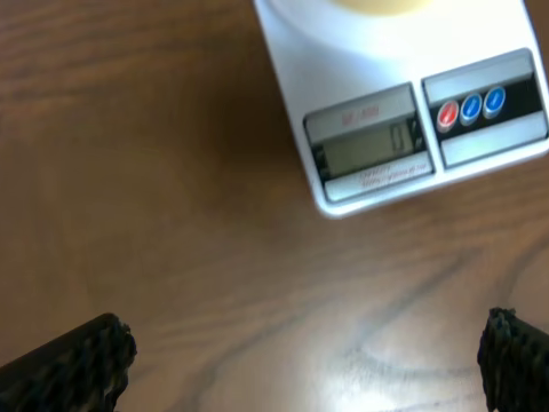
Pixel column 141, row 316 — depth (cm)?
roughly 24.7 cm
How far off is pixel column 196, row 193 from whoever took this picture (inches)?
roughly 9.6 in
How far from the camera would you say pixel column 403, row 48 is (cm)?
roughly 20.8 cm
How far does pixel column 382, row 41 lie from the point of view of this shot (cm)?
roughly 20.6 cm
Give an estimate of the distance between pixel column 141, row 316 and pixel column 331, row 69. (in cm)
roughly 19.5 cm
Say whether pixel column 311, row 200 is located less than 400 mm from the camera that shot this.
yes
